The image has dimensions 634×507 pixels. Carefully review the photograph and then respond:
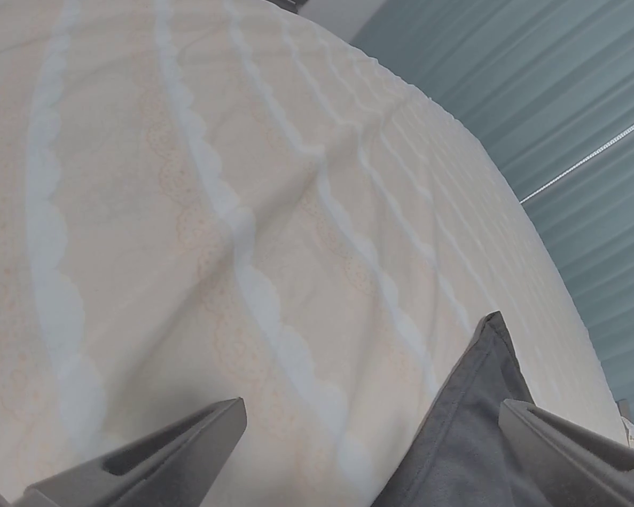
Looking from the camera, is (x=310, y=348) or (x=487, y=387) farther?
(x=487, y=387)

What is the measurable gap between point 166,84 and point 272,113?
77 mm

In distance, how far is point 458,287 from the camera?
0.225 m

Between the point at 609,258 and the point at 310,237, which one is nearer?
the point at 310,237

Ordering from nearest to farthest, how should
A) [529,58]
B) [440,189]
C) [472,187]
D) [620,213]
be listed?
[440,189], [472,187], [620,213], [529,58]

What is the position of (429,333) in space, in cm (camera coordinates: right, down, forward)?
(7.4, 5.3, 16.8)

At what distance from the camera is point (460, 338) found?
0.187 m

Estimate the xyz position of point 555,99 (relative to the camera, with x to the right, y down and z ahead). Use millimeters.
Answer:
(1133, -805, 957)

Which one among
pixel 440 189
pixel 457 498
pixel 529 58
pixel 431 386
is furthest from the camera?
pixel 529 58

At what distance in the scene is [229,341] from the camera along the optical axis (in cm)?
10.2

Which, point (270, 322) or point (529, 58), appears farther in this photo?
point (529, 58)

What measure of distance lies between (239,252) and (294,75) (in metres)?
0.220

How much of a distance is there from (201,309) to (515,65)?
1.754m

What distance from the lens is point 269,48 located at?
0.829 feet

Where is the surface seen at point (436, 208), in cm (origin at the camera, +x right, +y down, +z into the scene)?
(13.0, -5.1, 28.5)

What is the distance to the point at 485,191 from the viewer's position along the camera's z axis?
51.1cm

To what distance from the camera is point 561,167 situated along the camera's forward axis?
1005mm

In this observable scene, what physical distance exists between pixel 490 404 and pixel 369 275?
0.413 feet

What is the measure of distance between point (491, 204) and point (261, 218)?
515mm

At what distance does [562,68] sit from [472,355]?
1.640 meters

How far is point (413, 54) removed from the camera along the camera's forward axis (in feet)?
4.843

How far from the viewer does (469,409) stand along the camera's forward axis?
13.9cm

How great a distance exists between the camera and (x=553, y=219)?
1074 mm
